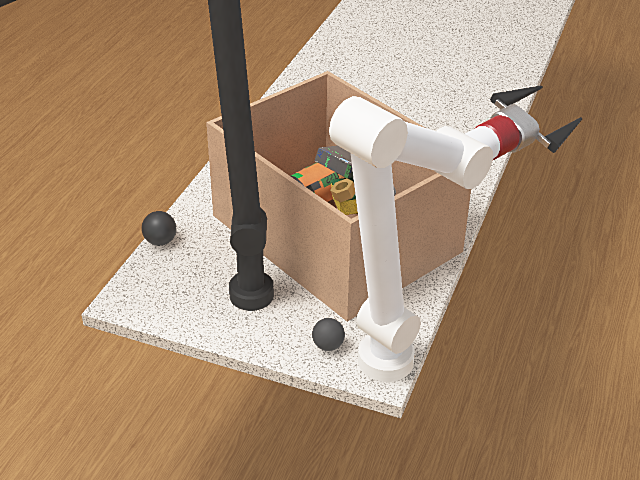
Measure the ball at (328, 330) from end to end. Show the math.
Actual span ≈ 5.4 cm
Edge pixels: (328, 318), (328, 350)
Apparent span = 350 - 318 = 32 px
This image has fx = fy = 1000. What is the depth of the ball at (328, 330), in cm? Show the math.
Depth = focal length · actual span / apparent span = 1000 · 5.4 / 32 = 168.8 cm
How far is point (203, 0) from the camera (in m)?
4.15
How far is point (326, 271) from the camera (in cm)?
175.4
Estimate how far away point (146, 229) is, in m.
1.89
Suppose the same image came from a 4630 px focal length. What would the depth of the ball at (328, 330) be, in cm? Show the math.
Depth = focal length · actual span / apparent span = 4630 · 5.4 / 32 = 781.3 cm
